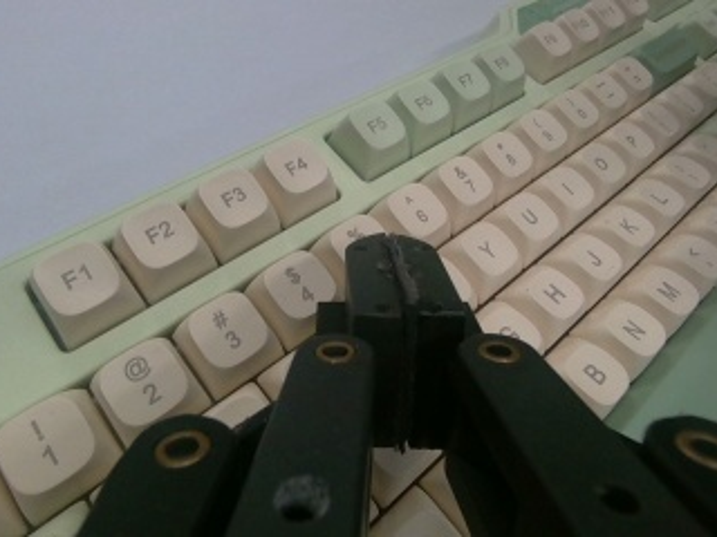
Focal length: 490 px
Pixel column 442, row 124 — depth in centimetres? Round it. Number only. Answer: 15
Find the distance between pixel column 579, row 332 and the camera. (Unit: centimetres) Round it. Number only. Answer: 12
depth check: pixel column 198, row 59 vs pixel column 458, row 204, which is farther Answer: pixel column 198, row 59
Next, the distance between pixel column 198, row 59 and pixel column 458, row 204. (Unit: centimetres) Round it. Number only. Answer: 13
